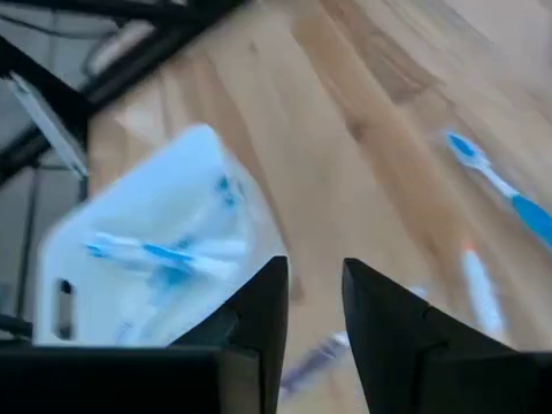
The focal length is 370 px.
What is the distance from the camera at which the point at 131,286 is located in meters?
0.358

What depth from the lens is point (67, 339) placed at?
301mm

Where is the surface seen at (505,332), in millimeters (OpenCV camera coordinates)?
(133, 73, 211)

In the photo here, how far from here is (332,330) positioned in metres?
0.261

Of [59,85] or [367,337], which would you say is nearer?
[367,337]

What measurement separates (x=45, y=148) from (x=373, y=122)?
53.6 cm

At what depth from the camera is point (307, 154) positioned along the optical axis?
0.341m

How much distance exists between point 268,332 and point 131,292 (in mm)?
325

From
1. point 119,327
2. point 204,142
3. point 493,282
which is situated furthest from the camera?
point 119,327

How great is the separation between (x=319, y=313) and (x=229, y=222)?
111mm

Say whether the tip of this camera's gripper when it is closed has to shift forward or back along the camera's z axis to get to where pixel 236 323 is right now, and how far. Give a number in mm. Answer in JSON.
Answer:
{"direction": "back", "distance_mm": 43}

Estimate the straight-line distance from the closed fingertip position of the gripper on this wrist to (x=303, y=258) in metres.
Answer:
0.190

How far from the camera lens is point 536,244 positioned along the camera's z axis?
22.2 centimetres

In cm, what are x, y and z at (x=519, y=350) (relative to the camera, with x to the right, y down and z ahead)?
(13.7, 8.0, 20.5)

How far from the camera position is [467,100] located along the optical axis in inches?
11.24

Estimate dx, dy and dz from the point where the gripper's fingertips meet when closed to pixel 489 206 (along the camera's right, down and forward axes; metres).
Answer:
(0.130, -0.019, 0.135)

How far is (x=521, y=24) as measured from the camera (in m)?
0.289

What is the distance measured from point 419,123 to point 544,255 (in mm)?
133

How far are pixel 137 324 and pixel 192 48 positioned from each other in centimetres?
38.0

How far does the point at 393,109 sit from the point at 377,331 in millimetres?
275

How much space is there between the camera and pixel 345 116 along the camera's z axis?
338mm

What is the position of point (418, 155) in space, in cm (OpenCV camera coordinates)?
(11.0, -4.0, 28.6)

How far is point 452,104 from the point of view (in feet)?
0.952

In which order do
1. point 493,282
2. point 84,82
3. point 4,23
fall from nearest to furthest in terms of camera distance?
point 493,282 → point 4,23 → point 84,82

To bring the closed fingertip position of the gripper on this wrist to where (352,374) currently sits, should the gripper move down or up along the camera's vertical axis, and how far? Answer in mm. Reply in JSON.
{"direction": "down", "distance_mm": 91}

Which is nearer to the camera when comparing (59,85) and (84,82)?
(59,85)
